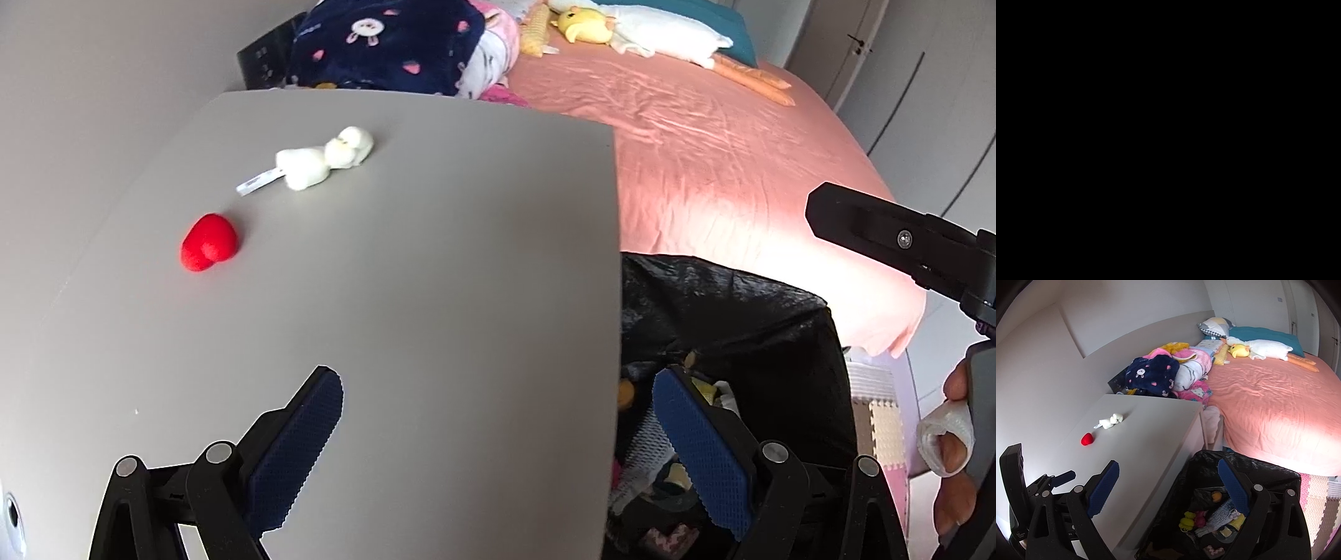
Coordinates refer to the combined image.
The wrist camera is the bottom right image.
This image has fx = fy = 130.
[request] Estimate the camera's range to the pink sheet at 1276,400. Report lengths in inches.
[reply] Roughly 23.3 in.
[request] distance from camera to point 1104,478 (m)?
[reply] That's 0.082 m.
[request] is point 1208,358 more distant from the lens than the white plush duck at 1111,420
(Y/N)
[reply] Y.
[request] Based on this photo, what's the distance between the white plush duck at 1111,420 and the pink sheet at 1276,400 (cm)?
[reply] Just about 86.1 cm.
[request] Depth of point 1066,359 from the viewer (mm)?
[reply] It's 381 mm away.
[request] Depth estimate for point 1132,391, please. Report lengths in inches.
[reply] About 24.9 in.
